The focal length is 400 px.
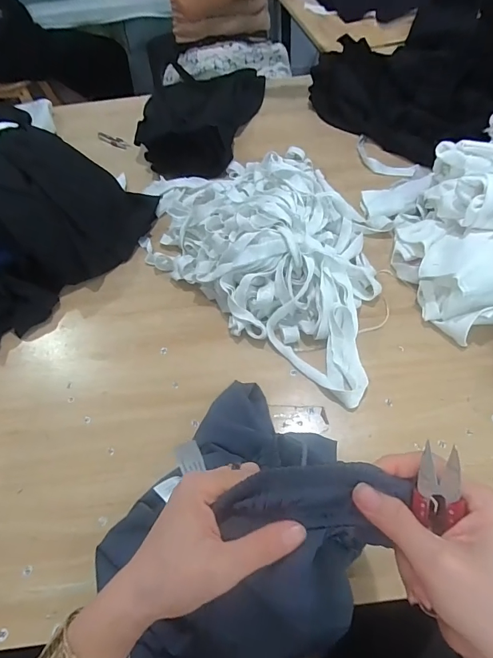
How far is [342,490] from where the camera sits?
24.5 cm

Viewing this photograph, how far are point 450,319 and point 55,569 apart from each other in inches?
23.76

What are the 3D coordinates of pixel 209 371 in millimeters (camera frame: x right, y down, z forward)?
(-56, 63, 591)

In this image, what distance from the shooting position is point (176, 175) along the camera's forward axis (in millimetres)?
853

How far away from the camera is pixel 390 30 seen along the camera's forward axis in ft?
4.067

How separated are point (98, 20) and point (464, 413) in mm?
1753

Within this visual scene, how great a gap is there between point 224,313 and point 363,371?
233 mm

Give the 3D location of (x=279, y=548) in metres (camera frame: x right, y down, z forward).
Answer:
(0.020, 0.133, 0.241)

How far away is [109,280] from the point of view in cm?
71.0

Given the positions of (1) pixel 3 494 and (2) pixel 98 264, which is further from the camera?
(2) pixel 98 264

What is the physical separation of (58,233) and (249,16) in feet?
2.758

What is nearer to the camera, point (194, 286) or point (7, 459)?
point (7, 459)

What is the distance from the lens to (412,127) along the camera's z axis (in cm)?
81.1

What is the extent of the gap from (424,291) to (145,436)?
466 mm

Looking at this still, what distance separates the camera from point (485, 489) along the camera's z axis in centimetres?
22.9

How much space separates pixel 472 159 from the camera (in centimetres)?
63.2

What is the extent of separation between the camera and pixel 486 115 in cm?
76.7

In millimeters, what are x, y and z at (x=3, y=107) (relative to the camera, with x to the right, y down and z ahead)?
(-445, -404, 727)

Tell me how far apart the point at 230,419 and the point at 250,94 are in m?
0.837

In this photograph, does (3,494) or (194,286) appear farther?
(194,286)

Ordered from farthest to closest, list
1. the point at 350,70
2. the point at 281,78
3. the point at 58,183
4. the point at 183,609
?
the point at 281,78
the point at 350,70
the point at 58,183
the point at 183,609

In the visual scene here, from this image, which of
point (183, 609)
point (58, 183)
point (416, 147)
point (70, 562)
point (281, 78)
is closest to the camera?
point (183, 609)

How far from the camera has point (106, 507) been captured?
494mm
